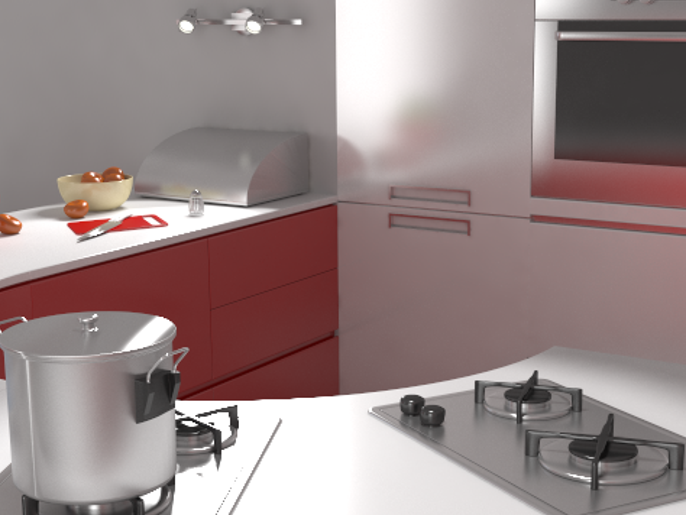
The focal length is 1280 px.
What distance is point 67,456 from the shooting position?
4.33ft

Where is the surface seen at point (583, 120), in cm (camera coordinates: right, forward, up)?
(61, 325, 35)

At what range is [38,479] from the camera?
4.38 feet

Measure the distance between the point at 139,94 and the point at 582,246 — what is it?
1518mm

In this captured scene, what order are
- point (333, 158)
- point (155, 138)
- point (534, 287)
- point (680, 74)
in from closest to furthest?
point (680, 74) < point (534, 287) < point (333, 158) < point (155, 138)

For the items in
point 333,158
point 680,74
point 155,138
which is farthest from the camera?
point 155,138

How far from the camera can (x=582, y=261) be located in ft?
10.9

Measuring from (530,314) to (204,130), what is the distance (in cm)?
112

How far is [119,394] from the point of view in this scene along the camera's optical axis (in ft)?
4.32

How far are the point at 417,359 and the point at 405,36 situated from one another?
90 centimetres

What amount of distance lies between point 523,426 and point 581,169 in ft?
5.61

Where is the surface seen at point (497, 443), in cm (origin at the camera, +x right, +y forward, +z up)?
(19, 161, -23)

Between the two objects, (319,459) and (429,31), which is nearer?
(319,459)

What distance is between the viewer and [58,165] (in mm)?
4261

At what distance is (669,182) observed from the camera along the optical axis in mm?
3163

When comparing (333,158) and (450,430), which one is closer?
(450,430)

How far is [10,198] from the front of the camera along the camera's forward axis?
4.41 meters

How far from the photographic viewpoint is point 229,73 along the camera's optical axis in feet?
12.5

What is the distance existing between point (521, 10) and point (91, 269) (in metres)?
1.29

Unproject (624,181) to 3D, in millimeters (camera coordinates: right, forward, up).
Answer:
(706, 3223, 190)

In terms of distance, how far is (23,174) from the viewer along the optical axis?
14.3 ft

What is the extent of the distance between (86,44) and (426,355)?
1.50 metres

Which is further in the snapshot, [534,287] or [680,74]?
[534,287]
